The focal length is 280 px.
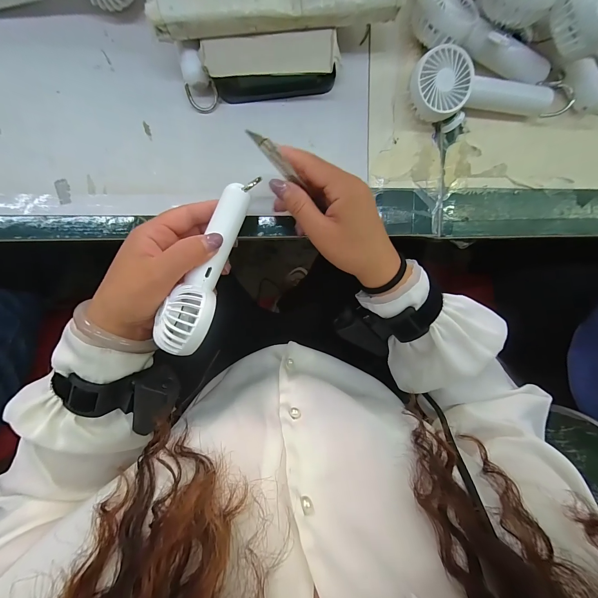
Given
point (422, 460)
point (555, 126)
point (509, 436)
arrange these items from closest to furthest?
point (422, 460) → point (509, 436) → point (555, 126)

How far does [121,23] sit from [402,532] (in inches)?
18.69

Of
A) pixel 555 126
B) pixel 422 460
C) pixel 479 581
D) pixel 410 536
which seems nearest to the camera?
pixel 479 581

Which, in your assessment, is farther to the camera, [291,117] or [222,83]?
[291,117]

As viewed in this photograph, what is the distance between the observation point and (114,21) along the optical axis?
26.1 cm

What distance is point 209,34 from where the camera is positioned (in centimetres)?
23.5

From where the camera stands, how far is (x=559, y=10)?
232 mm

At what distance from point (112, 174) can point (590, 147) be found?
1.682ft

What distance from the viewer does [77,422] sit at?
0.230 m

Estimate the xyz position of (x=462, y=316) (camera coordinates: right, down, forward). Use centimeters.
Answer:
(15.3, 1.7, 25.8)

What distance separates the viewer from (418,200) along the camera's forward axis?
0.985ft

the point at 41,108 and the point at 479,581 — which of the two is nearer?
the point at 479,581

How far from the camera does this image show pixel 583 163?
307mm

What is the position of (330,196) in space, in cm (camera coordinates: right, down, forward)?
(2.5, -8.3, 22.4)

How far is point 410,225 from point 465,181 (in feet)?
0.243

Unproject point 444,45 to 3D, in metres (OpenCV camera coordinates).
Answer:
(0.133, -0.232, 0.253)

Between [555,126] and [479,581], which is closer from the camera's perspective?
[479,581]

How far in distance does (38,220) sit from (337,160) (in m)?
0.314

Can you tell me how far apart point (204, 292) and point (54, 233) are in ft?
0.623

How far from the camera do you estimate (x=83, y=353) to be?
21.4 centimetres

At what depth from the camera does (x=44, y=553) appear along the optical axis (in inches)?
6.58

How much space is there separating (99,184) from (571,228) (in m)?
0.512

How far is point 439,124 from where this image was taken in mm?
291
